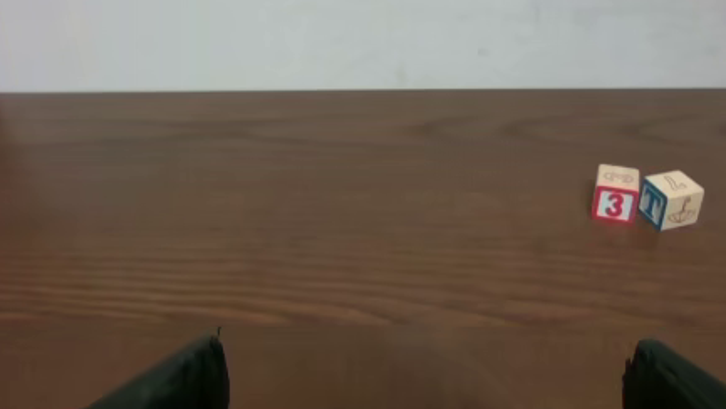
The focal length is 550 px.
Please determine how far apart the surface at (x=379, y=191) and the surface at (x=537, y=396) are. Answer in cm. Leave out the unit.
21.5
depth check: the surface at (x=403, y=44) beyond the surface at (x=537, y=396)? (Y/N)
Y
Say which is more distant from the camera: the surface at (x=321, y=314) or the surface at (x=379, y=191).
surface at (x=379, y=191)
Check whether the distance from the camera to the surface at (x=455, y=302) exceeds 50cm. (Y/N)
N
Find the distance between the surface at (x=319, y=294) and the camera. Answer in cm. Leave out the unit.
35.4
How far does the camera sit from the surface at (x=91, y=379) (cm)? Leave out the unit.
31.6
